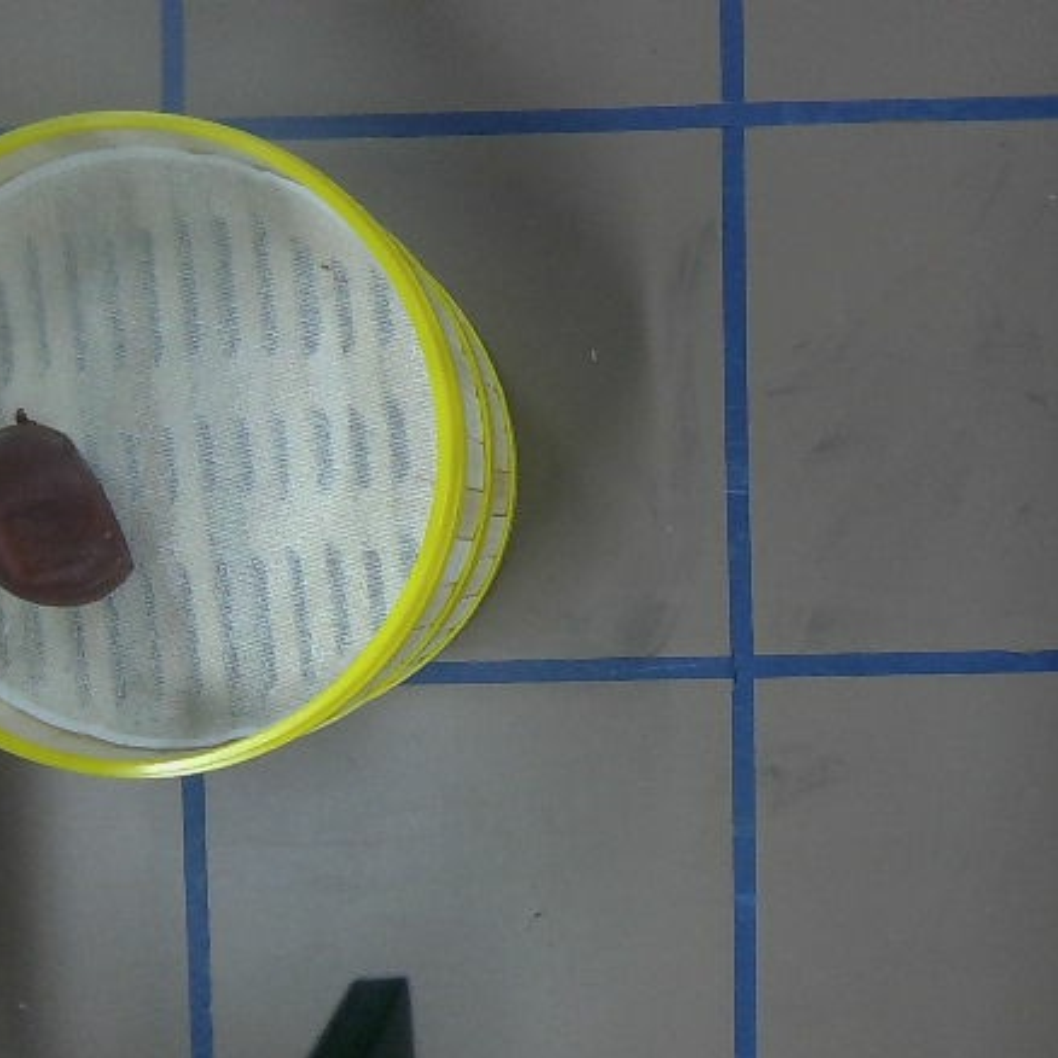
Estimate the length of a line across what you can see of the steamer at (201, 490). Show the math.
Physical span ~ 21.4 cm
Edges: (201, 121), (201, 771)
Span in pixels = 771 - 121 = 650 px
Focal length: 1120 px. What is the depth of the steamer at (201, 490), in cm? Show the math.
Distance = focal length * physical span / span in pixels = 1120 * 21.4 / 650 = 36.9 cm
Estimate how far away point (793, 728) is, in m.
0.49
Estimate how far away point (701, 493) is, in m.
0.49
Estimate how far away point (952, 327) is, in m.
0.48
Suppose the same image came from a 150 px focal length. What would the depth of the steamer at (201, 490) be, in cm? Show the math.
Distance = focal length * physical span / span in pixels = 150 * 21.4 / 650 = 4.9 cm
